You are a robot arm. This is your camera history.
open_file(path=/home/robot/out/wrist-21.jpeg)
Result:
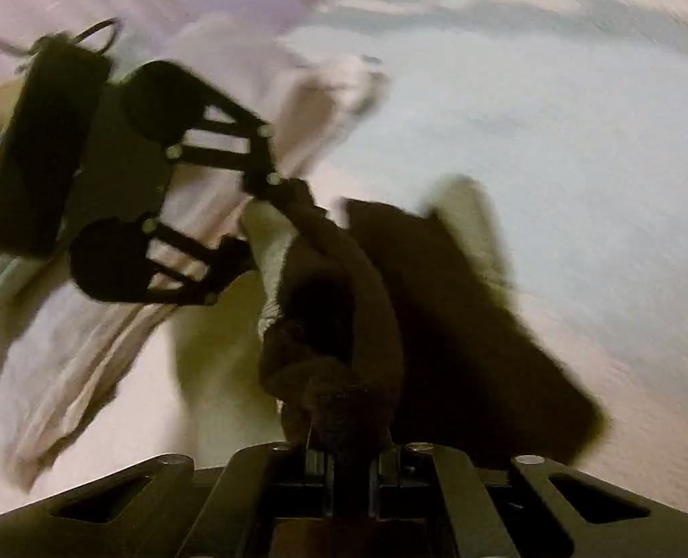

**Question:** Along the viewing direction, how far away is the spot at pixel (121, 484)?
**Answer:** 7.3 centimetres

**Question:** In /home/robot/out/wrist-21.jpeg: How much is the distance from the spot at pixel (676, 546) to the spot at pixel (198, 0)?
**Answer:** 138.0 centimetres

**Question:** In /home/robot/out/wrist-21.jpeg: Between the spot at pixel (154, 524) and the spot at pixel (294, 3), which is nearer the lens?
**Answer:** The spot at pixel (154, 524)

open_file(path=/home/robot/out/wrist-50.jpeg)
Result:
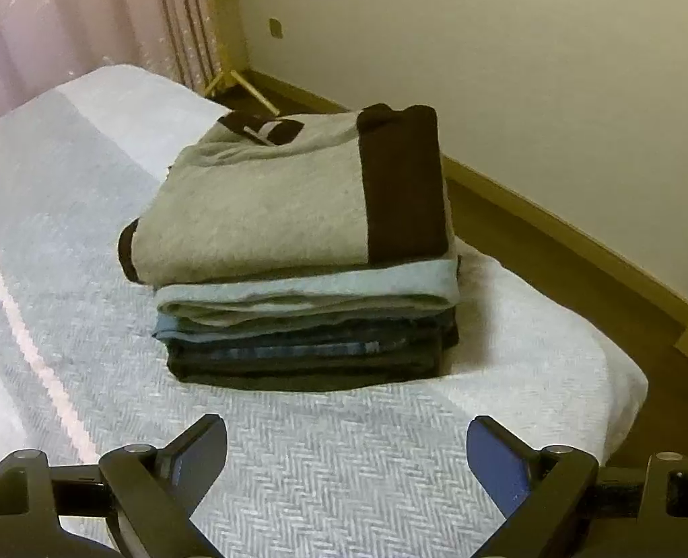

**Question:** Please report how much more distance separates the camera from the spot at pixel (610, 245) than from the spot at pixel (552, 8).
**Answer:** 28.7 centimetres

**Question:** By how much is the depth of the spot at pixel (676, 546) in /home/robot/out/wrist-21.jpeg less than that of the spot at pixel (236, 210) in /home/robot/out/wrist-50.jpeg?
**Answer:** 38.8 centimetres

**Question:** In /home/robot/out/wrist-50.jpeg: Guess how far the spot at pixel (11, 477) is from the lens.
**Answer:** 7.0 centimetres

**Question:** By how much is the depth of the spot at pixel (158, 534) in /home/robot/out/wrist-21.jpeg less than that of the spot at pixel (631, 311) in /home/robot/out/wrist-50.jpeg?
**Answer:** 119.6 centimetres

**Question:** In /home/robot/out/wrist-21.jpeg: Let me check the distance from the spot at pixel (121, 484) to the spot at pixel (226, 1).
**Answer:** 134.0 centimetres

